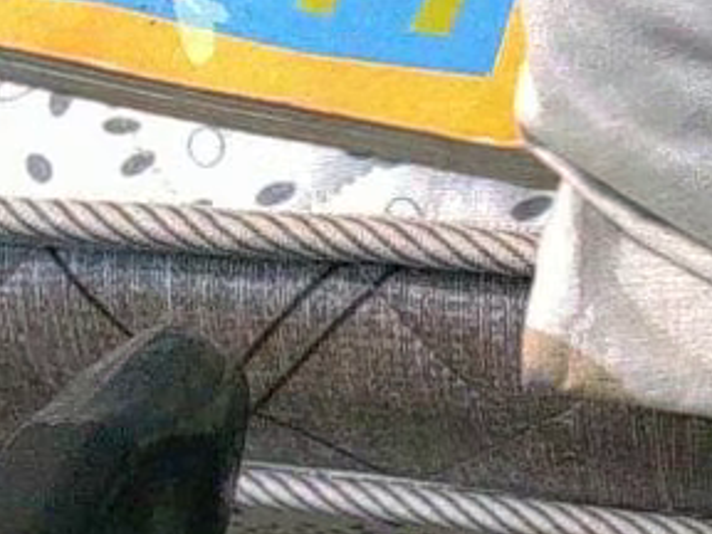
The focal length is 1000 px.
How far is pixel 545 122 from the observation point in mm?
167

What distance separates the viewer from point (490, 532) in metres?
0.228

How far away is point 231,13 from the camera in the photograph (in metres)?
0.227

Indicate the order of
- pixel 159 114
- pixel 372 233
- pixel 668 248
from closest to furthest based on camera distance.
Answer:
1. pixel 668 248
2. pixel 372 233
3. pixel 159 114

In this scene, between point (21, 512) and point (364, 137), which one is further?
point (364, 137)

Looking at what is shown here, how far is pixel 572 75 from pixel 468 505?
0.354 feet

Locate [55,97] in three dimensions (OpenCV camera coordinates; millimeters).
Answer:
(-64, -36, 231)

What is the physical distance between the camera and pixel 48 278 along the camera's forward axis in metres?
0.218

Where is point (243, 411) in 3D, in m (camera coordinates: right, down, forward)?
(-0.011, 0.015, 0.101)

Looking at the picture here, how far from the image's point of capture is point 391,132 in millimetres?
201

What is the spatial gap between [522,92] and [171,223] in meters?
0.077

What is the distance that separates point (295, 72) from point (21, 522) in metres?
0.158

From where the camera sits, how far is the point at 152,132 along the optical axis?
0.221m

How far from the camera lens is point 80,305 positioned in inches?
8.53

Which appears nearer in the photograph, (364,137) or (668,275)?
(668,275)

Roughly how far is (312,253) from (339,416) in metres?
0.039

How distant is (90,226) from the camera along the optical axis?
20.9cm

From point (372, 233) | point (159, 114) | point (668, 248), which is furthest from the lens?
point (159, 114)

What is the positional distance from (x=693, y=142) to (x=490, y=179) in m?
0.056

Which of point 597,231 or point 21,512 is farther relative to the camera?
point 597,231

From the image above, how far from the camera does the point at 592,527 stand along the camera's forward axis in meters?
0.210

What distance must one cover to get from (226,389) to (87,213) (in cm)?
12.5

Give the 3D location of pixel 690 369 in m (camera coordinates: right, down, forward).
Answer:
(0.055, 0.017, 0.158)
